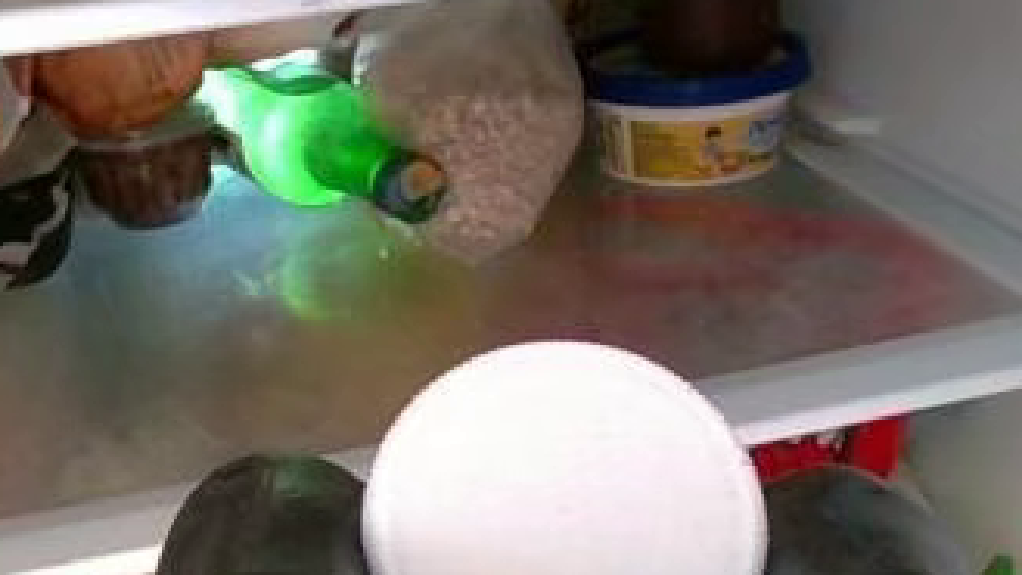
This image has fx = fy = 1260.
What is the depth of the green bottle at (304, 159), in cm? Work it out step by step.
Real size ~ 6.3 cm
Endpoints: (273, 194), (362, 98)
Size in pixels = sqrt((362 - 273)**2 + (194 - 98)**2) = 131 px
Depth = focal length * real size / size in pixels = 1260 * 6.3 / 131 = 60.6 cm
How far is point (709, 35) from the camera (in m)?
0.60
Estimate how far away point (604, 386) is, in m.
0.09
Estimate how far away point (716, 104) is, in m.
0.59
